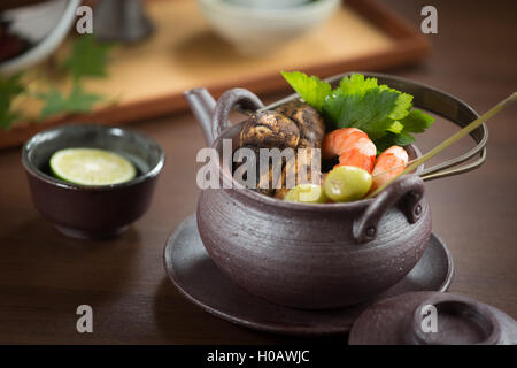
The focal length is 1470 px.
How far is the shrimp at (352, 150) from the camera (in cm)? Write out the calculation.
Edges: (322, 150), (376, 150)
Real size ≈ 2.3 cm
Size in pixels = 376 - 322 = 54 px
Distance = focal length * real size / size in pixels = 1470 * 2.3 / 54 = 62.6 cm
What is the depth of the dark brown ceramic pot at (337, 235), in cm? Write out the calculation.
Edges: (203, 132), (489, 132)
Real size ≈ 11.7 cm
Size in pixels = 489 - 203 = 286 px
Distance = focal length * real size / size in pixels = 1470 * 11.7 / 286 = 60.1 cm
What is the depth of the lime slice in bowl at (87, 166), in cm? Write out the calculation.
Edges: (49, 166), (136, 167)
Real size ≈ 4.1 cm
Size in pixels = sqrt((136 - 49)^2 + (167 - 166)^2) = 87 px
Distance = focal length * real size / size in pixels = 1470 * 4.1 / 87 = 69.3 cm
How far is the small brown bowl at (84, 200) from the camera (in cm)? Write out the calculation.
Edges: (21, 161), (165, 161)
Real size ≈ 6.6 cm
Size in pixels = 165 - 21 = 144 px
Distance = focal length * real size / size in pixels = 1470 * 6.6 / 144 = 67.4 cm
